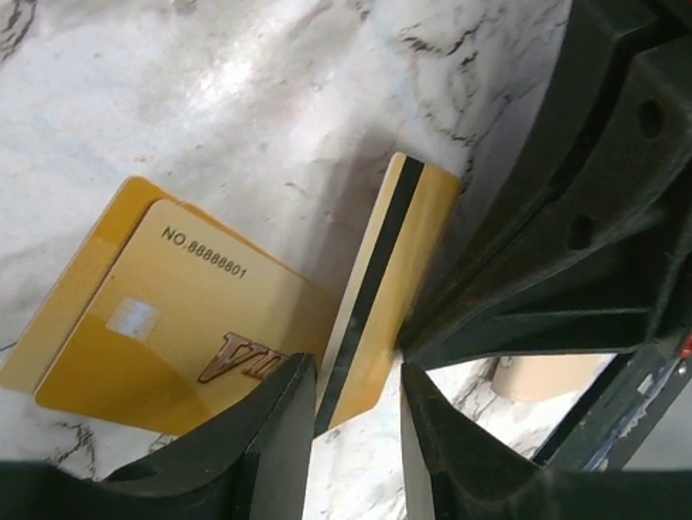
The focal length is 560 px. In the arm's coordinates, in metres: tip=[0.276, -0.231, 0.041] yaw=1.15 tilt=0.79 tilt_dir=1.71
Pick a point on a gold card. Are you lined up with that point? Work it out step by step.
Gold card: at (195, 313)
Spot straight below the gripper: (305, 340)
Error right in the image ≈ -0.031 m
Error up in the image ≈ 0.020 m
Image right, in the arm's axes = (cos(yaw), sin(yaw)) = (cos(1.15), sin(1.15)) = (0.408, 0.913)
Image up, in the arm's axes = (-sin(yaw), cos(yaw)) = (-0.913, 0.408)
Move = error right × image right + error up × image up = -0.031 × (0.408, 0.913) + 0.020 × (-0.913, 0.408) = (-0.031, -0.020) m
New position = tip + move = (0.276, -0.231) + (-0.031, -0.020) = (0.245, -0.251) m
Distance to move = √((-0.031)² + (-0.020)²) = 0.037 m
Lined up (within 0.02 m)? 0.037 ≥ 0.02, so no
